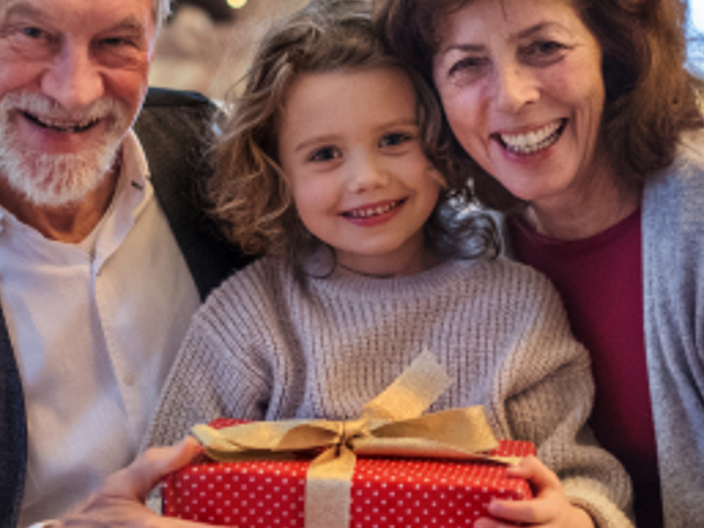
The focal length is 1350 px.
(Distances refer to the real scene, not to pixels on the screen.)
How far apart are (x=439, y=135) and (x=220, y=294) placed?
1.03 ft

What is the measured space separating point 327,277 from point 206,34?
2.50 metres

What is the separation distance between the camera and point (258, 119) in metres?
1.56

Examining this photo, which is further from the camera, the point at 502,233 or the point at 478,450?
the point at 502,233

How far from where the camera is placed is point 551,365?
1.44m

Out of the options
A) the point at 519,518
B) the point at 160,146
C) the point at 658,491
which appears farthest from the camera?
the point at 160,146

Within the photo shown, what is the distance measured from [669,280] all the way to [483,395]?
23 cm

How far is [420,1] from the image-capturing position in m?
1.43

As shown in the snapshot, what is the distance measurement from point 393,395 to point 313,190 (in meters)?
0.27

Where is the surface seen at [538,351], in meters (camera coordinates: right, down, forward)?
(0.20, 0.09, 1.44)

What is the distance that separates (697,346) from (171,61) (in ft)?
9.50

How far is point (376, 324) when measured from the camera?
1518mm

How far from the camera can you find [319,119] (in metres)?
1.51

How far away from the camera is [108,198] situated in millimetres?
1691

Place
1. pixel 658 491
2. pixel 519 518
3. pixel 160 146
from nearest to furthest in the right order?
pixel 519 518, pixel 658 491, pixel 160 146

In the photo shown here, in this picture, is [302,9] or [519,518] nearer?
[519,518]

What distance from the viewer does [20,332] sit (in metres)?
1.58

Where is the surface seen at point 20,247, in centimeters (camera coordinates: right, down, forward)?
(-39, -2, 159)

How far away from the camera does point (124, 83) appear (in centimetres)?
155

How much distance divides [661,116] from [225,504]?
1.93 ft

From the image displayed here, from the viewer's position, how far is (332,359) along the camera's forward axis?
4.92 feet

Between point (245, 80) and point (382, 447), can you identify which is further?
point (245, 80)

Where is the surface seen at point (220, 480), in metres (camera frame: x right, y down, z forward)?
(-0.12, 0.20, 1.30)
